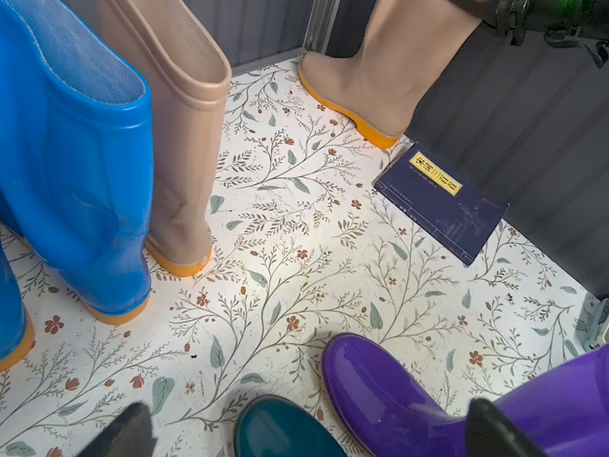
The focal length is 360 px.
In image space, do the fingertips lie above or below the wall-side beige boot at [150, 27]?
below
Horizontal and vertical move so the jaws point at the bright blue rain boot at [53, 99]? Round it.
left 0.13 metres and up 0.05 metres
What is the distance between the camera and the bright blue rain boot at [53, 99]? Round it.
0.18 metres
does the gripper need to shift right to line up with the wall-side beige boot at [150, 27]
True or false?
false
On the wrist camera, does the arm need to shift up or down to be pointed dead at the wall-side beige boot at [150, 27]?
up
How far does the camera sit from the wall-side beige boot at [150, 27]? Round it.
0.22 metres
